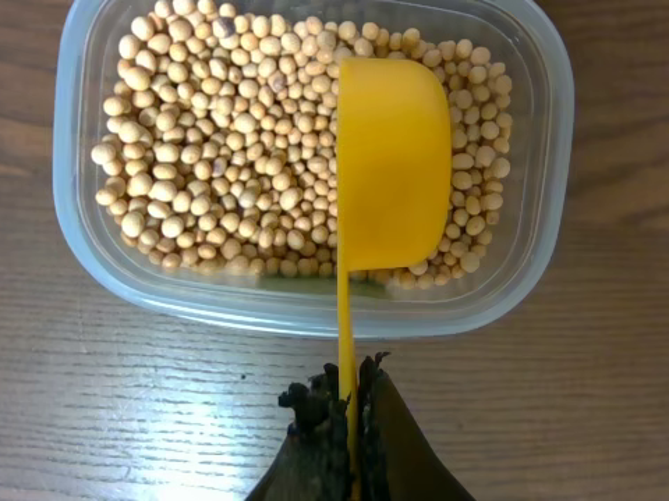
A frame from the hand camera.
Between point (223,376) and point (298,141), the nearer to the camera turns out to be point (298,141).
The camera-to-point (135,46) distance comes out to 14.7 cm.
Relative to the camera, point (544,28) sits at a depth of 13.9 cm.
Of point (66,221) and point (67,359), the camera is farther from point (67,359).
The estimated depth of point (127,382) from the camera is 21.9 cm.
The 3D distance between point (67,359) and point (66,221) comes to 10.9 cm.
